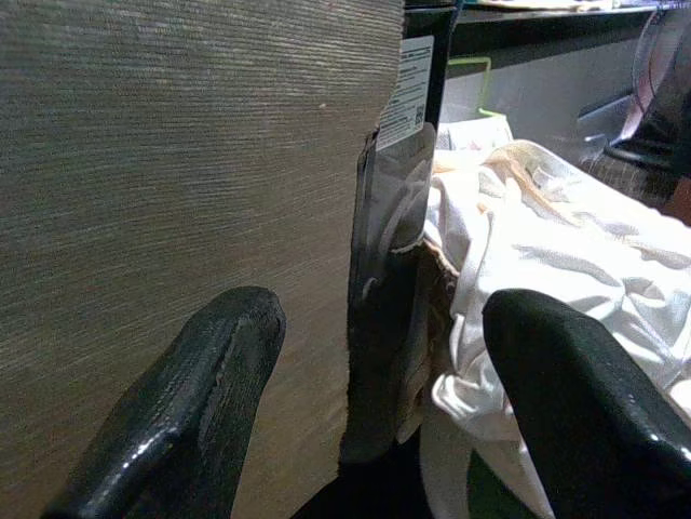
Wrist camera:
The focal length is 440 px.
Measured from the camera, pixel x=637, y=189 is 1221 millimeters away.
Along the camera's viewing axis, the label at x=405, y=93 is 237 millimeters out.
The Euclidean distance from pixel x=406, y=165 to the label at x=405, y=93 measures 53 millimeters.
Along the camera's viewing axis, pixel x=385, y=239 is 327 millimeters out.
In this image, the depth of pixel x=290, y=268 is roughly 198 millimeters.
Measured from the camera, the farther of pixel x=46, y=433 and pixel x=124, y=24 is pixel x=46, y=433.
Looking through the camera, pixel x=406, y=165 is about 280 millimeters away.
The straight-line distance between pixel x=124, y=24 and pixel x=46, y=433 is 123 millimeters.
